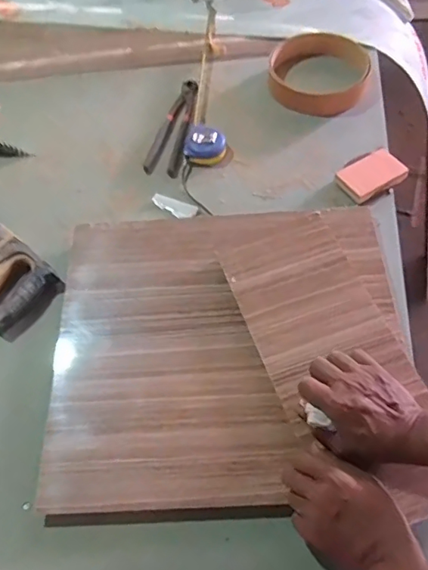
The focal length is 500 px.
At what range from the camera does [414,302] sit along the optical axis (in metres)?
1.595

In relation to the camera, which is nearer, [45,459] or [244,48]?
[45,459]

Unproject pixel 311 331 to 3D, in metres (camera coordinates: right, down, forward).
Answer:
(0.125, 0.059, 0.639)

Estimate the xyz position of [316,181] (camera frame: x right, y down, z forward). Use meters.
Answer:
(0.165, -0.166, 0.819)

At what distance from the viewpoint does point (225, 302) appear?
682mm

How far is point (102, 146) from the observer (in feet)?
2.904

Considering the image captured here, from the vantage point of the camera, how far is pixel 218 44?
102.4cm

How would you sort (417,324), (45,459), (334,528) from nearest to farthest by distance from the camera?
(334,528)
(45,459)
(417,324)

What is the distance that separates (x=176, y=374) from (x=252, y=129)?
18.71 inches

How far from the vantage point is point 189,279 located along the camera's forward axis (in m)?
0.716

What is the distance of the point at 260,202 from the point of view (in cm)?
80.2

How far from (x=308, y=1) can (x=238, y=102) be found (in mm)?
354

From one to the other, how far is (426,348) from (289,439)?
1.124 m

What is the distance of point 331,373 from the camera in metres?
0.545

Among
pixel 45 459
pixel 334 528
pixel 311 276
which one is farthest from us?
pixel 311 276

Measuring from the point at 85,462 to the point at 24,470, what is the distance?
8.4 centimetres

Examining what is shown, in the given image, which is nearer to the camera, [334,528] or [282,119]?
[334,528]

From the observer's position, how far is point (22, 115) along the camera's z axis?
0.966 m

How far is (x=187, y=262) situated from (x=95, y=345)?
175 millimetres

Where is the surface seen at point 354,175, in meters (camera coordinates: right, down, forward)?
(0.219, -0.170, 0.793)

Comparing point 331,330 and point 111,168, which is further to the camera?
point 111,168

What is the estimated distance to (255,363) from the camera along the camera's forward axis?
0.636m

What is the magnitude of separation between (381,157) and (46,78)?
2.195ft
